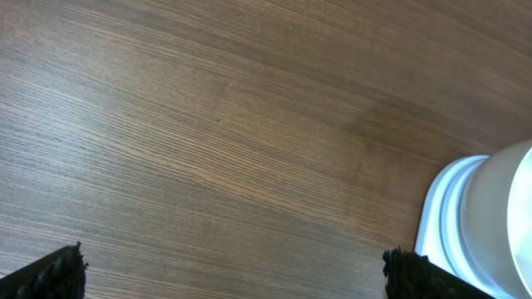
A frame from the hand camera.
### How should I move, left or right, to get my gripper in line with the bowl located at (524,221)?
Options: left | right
right

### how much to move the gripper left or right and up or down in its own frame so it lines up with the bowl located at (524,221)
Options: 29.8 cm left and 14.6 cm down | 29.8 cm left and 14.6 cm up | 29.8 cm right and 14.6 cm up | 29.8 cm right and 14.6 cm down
29.8 cm right and 14.6 cm down

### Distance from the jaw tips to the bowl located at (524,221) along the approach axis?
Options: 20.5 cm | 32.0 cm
20.5 cm

